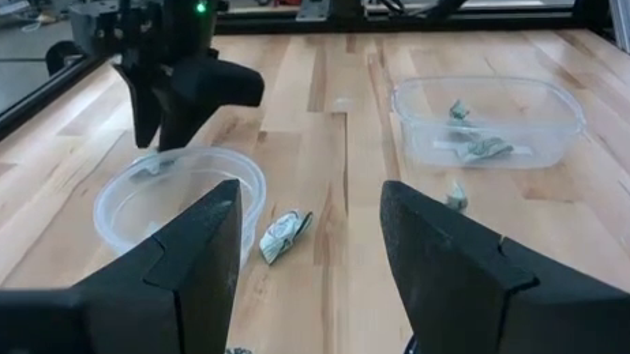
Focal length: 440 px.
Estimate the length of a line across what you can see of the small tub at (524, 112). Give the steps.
Real span ≈ 15.0 cm
Edges: (401, 122), (584, 122)
Apparent span = 584 - 401 = 183 px
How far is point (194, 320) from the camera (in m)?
0.066
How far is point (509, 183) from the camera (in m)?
0.342
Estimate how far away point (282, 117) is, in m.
0.449
